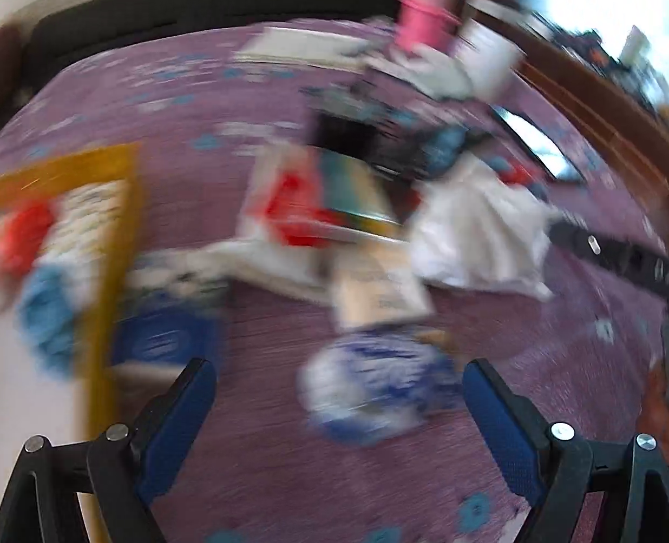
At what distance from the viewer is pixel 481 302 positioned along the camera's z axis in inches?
8.11

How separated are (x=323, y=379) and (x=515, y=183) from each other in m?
0.225

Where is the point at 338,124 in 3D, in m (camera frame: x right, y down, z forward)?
(0.003, -0.110, 0.231)

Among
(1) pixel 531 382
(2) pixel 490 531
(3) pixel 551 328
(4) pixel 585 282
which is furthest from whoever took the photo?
(4) pixel 585 282

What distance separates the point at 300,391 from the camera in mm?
160

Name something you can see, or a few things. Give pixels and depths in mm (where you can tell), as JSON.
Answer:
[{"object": "purple flowered cloth", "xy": [288, 489], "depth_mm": 129}, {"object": "red bag", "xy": [25, 235]}, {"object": "blue cloth", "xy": [47, 311]}]

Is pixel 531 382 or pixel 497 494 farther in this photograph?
pixel 531 382

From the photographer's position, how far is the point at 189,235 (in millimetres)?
210

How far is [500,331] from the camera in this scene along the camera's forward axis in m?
0.194

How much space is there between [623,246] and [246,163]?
275 millimetres

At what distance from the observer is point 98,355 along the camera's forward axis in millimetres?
122

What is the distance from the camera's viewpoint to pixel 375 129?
24.1cm

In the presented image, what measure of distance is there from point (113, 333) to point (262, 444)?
9.2 cm

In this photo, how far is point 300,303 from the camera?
19.0 cm

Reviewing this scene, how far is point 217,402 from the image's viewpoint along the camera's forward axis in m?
0.151

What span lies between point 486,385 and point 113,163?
0.881 feet

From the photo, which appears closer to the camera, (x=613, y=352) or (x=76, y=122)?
(x=613, y=352)

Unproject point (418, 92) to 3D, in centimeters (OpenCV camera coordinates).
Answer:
(10.9, -23.6, 38.4)
